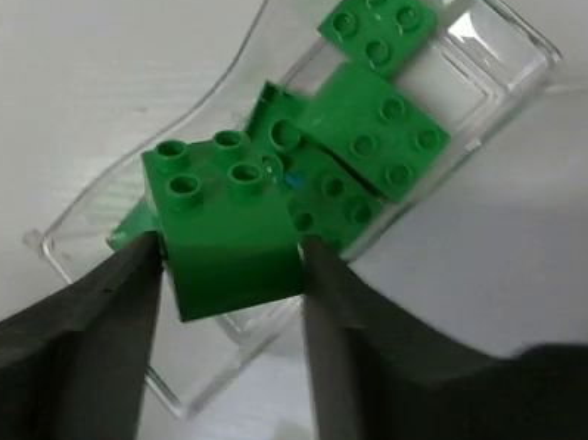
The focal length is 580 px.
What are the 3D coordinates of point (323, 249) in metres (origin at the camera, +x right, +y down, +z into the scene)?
(0.006, 0.006, 0.130)

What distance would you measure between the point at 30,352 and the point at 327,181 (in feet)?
0.472

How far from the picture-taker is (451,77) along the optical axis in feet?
0.740

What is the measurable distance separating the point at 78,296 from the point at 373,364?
0.054 meters

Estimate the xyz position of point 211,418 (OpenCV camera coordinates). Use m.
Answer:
(-0.037, 0.087, 0.258)

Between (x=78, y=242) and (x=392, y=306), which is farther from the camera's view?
(x=78, y=242)

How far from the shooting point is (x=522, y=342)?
0.227m

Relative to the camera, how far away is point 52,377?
2.63 inches

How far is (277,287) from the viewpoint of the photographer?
0.462ft

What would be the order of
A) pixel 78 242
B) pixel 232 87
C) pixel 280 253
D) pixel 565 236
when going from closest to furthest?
pixel 280 253 → pixel 565 236 → pixel 232 87 → pixel 78 242

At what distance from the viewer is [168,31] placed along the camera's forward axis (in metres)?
0.250

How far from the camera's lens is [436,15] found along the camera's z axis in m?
0.225

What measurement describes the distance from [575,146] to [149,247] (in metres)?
0.166

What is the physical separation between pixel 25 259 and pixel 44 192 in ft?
0.114

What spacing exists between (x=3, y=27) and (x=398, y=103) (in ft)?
0.653

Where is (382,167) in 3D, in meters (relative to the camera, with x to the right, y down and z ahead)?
(0.031, -0.019, 0.205)

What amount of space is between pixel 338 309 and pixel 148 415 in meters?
0.198

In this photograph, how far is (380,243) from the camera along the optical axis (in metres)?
0.236

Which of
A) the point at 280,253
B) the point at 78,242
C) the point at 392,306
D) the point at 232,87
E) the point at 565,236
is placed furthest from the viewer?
the point at 78,242

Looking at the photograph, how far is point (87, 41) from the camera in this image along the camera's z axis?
10.20 inches

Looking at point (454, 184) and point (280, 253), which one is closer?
point (280, 253)

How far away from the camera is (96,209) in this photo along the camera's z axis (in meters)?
0.264

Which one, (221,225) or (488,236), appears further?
(488,236)
